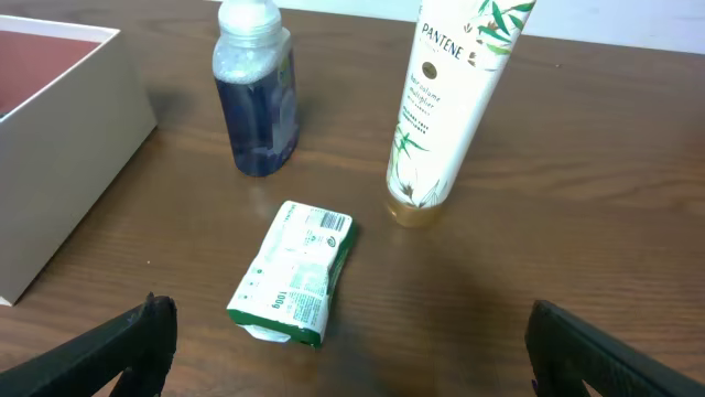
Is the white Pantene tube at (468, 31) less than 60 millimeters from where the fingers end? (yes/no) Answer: No.
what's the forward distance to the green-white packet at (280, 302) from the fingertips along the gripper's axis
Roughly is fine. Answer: 3 inches or so.
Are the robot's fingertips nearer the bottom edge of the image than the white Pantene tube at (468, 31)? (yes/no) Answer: Yes.
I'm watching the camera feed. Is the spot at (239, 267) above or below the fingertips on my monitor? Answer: The spot at (239, 267) appears above the fingertips in the shot.
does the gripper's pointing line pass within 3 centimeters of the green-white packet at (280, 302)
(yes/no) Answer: No.
